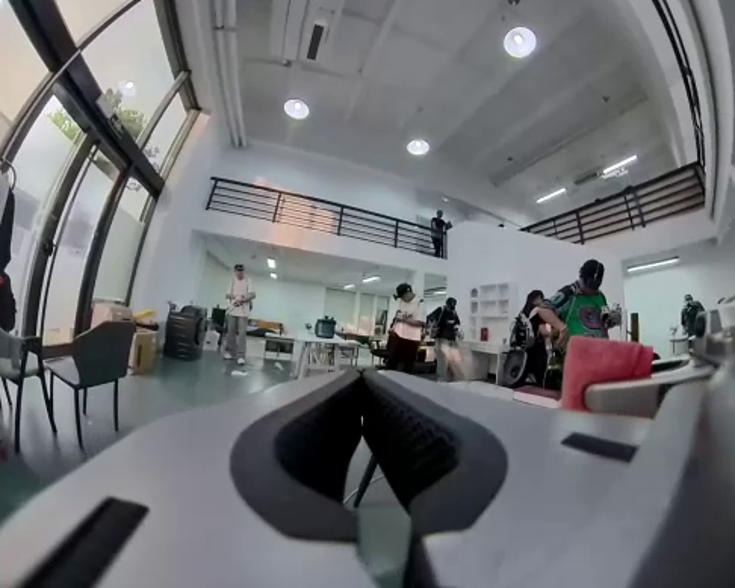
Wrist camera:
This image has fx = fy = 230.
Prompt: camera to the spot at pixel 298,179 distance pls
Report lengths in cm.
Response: About 490 centimeters.

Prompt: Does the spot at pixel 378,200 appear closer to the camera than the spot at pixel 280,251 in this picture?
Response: No.

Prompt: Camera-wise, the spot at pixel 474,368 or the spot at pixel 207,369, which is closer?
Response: The spot at pixel 207,369 is nearer the lens.

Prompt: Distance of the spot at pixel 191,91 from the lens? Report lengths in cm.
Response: The camera is 245 centimeters from the spot at pixel 191,91.

